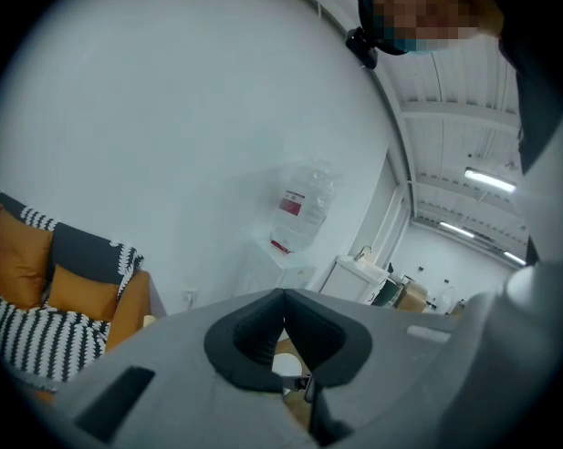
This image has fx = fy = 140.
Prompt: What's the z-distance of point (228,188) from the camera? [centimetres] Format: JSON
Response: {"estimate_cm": 64.4}

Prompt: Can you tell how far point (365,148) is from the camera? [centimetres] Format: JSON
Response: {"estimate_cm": 114.2}

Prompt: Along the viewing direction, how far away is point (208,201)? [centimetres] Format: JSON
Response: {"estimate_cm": 61.3}

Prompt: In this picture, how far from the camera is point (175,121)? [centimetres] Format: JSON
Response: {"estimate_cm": 41.5}

